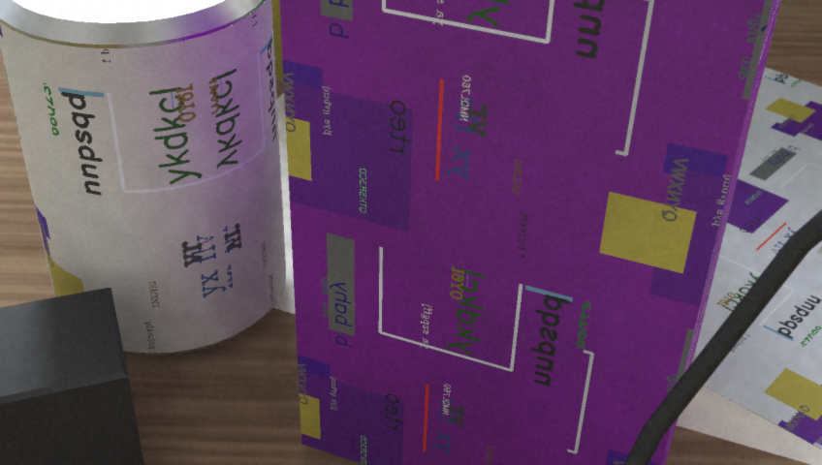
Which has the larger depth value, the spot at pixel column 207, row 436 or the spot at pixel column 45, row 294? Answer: the spot at pixel column 45, row 294
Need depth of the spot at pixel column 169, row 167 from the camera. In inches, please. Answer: around 11.1 inches
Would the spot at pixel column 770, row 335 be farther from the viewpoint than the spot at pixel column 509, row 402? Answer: yes
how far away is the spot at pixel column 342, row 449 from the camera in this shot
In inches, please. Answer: around 11.4 inches
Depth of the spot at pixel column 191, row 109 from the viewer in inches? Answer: around 10.8 inches
